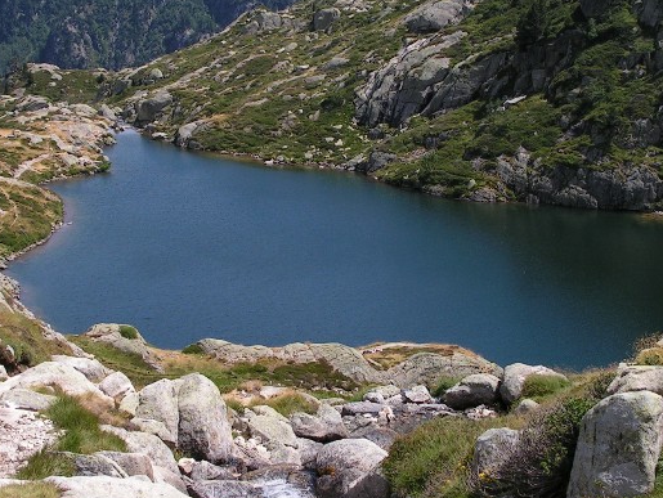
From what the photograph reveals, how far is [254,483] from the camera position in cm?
2553

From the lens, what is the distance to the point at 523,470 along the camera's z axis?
1748 centimetres

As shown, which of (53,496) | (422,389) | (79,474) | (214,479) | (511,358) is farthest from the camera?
(511,358)

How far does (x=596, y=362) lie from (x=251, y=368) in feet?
94.1

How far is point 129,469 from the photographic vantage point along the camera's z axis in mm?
17938

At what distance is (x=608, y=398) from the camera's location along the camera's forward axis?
52.7 feet

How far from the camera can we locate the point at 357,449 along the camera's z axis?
27.5 metres

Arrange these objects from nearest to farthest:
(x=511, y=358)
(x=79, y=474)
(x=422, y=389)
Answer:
(x=79, y=474) < (x=422, y=389) < (x=511, y=358)

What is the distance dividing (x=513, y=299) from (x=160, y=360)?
137ft

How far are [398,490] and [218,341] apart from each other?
3824cm

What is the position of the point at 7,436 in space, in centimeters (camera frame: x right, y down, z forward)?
(-725, 420, 1728)

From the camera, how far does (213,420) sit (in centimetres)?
2778

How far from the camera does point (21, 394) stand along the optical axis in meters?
19.8

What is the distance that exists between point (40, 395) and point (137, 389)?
15.2 metres

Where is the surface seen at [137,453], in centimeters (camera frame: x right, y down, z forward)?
(-478, 504, 1909)

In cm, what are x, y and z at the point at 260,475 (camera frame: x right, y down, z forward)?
(-242, 773, 2653)

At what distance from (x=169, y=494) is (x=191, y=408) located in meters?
12.1

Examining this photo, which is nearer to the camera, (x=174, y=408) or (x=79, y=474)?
(x=79, y=474)

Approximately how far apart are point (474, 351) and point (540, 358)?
5426 millimetres

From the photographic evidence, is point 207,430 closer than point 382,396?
Yes

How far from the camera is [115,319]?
233 ft

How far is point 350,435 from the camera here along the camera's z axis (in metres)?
35.4
